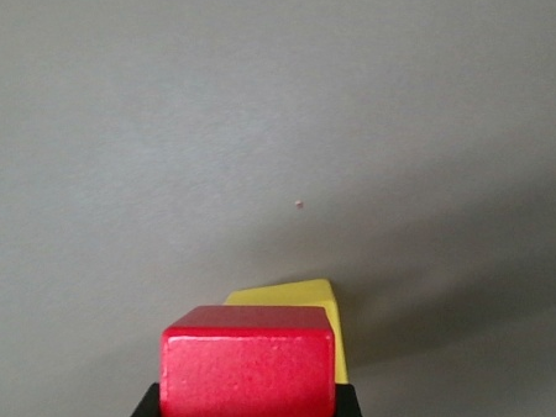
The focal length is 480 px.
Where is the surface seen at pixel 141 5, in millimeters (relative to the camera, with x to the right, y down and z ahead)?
(-65, -97, 231)

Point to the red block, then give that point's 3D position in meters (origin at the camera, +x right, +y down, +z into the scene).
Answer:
(246, 402), at (-0.009, 0.054, 0.131)

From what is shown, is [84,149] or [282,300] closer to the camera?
[282,300]

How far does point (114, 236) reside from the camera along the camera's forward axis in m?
0.24

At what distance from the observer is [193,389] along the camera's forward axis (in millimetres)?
132

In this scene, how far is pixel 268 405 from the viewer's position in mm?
131

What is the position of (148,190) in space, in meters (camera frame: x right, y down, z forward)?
(-0.064, -0.009, 0.236)

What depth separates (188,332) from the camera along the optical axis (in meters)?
0.13

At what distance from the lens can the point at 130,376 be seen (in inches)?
9.53

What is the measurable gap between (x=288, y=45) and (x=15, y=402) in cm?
23.0

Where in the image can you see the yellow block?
[299, 301]

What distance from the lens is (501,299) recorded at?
23.4 cm

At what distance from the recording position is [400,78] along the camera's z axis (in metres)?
0.23

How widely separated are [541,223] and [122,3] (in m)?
0.23

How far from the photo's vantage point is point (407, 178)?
0.762ft

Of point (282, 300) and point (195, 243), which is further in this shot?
point (195, 243)

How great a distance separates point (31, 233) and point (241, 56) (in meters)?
0.14

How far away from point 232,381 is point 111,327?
0.13m
